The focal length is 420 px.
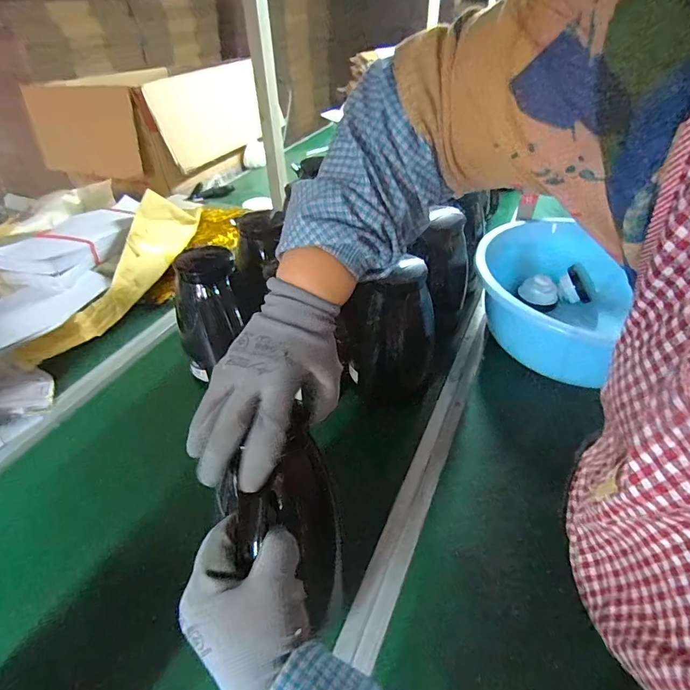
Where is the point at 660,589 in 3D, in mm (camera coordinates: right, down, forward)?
(193, 149, 254)

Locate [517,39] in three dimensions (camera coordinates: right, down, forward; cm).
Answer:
(10.6, -18.8, 25.5)

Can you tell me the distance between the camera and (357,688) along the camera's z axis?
0.796 ft

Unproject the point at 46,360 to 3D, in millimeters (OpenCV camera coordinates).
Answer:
(-494, 26, 686)

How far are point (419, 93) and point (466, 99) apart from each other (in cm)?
3.6

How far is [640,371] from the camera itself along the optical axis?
0.898ft

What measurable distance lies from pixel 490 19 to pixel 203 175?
1161 millimetres

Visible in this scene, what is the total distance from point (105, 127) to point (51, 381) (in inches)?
30.91

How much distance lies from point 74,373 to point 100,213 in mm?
366

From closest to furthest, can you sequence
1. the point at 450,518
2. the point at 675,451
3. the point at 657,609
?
the point at 675,451, the point at 657,609, the point at 450,518

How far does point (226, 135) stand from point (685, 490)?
1.450 metres

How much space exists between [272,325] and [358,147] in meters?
0.154

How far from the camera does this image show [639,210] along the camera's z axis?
0.830 ft

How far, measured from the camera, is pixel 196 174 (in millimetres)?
1234

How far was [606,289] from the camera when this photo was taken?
2.557 ft

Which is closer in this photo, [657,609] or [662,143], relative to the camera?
[662,143]

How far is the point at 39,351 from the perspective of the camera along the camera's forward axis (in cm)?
67.6

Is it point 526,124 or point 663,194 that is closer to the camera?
point 663,194

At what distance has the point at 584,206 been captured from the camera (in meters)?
0.300

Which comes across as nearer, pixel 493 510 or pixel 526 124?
pixel 526 124

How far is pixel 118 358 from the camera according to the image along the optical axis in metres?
0.730

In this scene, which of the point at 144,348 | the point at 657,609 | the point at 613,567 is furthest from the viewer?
the point at 144,348

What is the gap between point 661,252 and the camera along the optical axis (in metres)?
0.241
